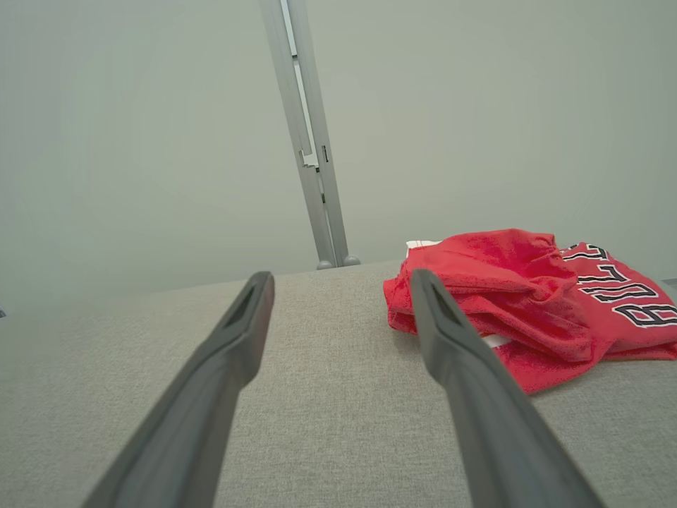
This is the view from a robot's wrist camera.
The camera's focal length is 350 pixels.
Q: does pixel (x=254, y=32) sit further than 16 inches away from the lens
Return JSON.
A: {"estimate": true}
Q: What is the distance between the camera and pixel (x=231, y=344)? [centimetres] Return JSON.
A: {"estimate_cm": 8.4}
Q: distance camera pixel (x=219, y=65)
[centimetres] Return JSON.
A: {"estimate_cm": 67.0}
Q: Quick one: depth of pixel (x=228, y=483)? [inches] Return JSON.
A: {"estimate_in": 9.6}
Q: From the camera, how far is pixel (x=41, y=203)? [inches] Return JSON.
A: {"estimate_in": 32.1}
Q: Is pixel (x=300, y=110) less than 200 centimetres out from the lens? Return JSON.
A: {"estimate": true}
